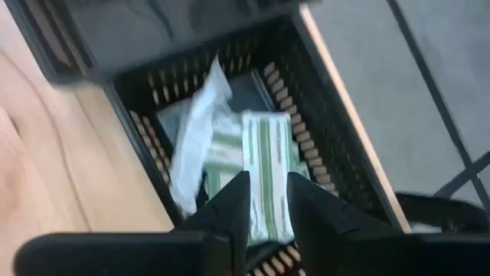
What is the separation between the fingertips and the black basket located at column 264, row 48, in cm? Something like 10.2 centimetres.
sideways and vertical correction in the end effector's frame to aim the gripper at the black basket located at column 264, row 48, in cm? The gripper should go 0.2 centimetres to the right and 5.3 centimetres up.
